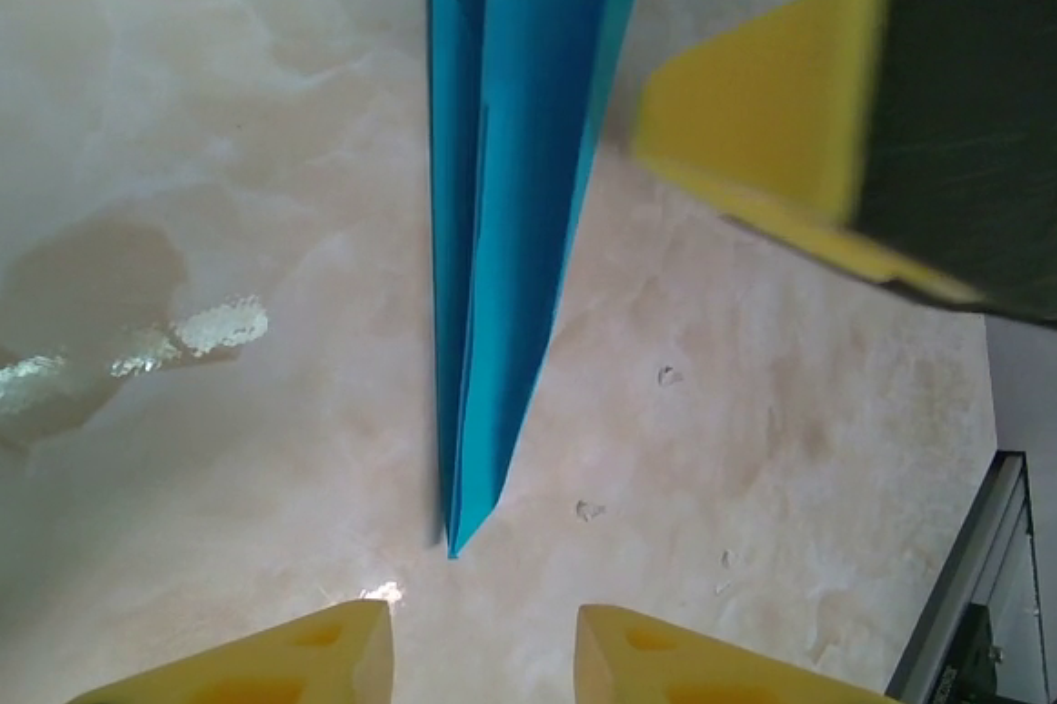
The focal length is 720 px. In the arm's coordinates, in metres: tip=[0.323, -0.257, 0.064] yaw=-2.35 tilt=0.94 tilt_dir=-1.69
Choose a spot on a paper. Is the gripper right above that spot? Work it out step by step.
Paper: at (530, 10)
Spot straight below the gripper: (282, 577)
Offset right in the image ≈ 0.056 m
Offset up in the image ≈ 0.126 m
Image right, in the arm's axes = (cos(yaw), sin(yaw)) = (cos(-2.35), sin(-2.35)) = (-0.703, -0.711)
Image up, in the arm's axes = (-sin(yaw), cos(yaw)) = (0.711, -0.703)
Move = offset right · image right + offset up · image up = 0.056 · (-0.703, -0.711) + 0.126 · (0.711, -0.703) = (0.050, -0.128) m
New position = tip + move = (0.323, -0.257) + (0.050, -0.128) = (0.373, -0.385) m
Length of the move = √(0.050² + (-0.128)²) = 0.137 m
Lined up (within 0.02 m)? 0.137 ≥ 0.02, so no
